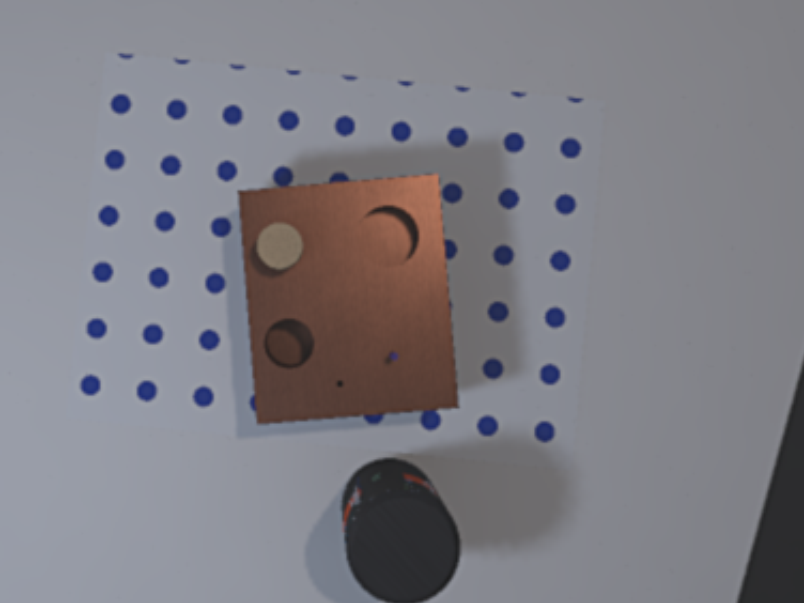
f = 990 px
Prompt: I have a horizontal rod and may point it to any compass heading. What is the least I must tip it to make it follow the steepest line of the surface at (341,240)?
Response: around 0°

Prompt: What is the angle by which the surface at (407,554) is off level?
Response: around 0°

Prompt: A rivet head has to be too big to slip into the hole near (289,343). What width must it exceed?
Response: around 1.2 in

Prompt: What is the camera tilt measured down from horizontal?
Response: around 85°

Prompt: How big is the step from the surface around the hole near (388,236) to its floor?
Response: around 0.8 in

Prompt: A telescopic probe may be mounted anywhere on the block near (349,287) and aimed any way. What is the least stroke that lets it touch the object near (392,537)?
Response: around 1.5 in

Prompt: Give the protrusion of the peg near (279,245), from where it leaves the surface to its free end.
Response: around 1.0 in

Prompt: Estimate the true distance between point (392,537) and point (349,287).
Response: around 6.0 in

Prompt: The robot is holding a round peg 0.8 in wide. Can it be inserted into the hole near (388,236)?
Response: yes

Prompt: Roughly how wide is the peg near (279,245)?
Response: around 1.1 in

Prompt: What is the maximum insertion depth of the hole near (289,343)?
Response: around 1.6 in

